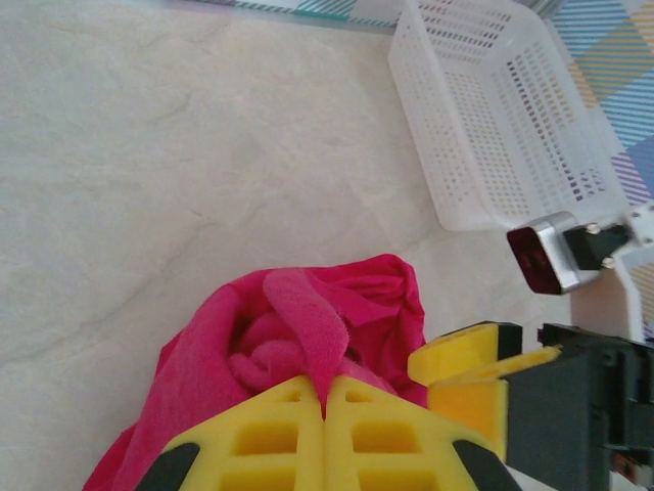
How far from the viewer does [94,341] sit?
1.001 feet

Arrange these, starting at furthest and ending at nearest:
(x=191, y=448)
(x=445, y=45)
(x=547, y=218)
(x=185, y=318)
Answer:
1. (x=445, y=45)
2. (x=185, y=318)
3. (x=547, y=218)
4. (x=191, y=448)

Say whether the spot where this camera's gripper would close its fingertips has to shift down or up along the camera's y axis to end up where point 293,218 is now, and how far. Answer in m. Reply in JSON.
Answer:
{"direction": "up", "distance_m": 0.065}

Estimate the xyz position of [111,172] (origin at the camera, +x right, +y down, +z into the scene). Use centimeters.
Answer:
(-18.8, -6.7, 35.7)

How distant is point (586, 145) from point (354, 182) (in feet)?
1.090

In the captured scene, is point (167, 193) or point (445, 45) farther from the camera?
point (445, 45)

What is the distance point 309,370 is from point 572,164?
0.594 m

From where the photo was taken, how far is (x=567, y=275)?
0.672 feet

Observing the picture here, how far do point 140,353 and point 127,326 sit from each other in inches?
0.94

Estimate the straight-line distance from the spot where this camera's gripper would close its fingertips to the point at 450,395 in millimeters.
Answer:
108

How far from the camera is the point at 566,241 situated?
0.205 metres

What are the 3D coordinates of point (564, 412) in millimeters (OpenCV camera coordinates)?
(99, 67, 162)

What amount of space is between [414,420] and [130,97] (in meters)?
0.419

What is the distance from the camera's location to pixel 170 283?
34.4cm

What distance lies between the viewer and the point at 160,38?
43.1 cm

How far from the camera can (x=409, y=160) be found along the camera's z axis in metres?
0.521

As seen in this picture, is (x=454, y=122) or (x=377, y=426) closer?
(x=377, y=426)

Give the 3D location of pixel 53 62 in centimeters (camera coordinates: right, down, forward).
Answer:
(-25.0, -17.2, 37.1)

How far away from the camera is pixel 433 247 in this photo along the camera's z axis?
483mm

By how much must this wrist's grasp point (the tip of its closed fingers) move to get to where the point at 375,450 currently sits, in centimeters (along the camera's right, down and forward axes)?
(0.9, 0.2, -2.0)

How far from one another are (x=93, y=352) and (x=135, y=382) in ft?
0.127

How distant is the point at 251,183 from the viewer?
412mm

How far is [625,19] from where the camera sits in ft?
1.962

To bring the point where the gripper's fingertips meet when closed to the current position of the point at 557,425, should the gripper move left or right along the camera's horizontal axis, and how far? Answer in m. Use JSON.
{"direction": "right", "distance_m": 0.095}

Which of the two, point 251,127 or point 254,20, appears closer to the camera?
point 251,127

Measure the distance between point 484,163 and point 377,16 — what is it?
0.278m

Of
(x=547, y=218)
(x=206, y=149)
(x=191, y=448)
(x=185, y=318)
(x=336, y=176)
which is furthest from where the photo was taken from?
(x=336, y=176)
